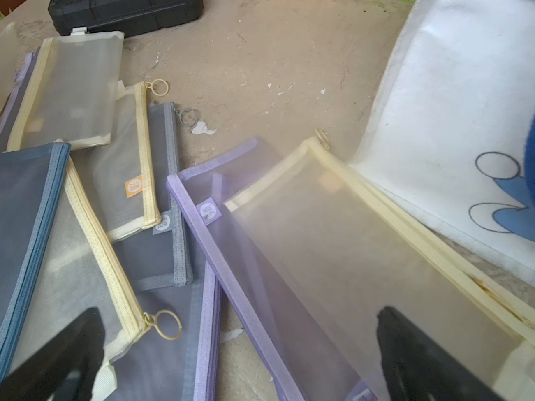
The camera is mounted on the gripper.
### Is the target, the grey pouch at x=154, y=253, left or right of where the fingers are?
left

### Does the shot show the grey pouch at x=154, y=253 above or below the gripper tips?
The grey pouch at x=154, y=253 appears above the gripper tips in the shot.

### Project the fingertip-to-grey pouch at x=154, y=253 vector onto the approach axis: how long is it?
Still 12.7cm.

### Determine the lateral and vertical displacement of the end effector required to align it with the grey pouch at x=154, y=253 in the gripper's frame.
It's 7.7cm to the left and 8.9cm down.

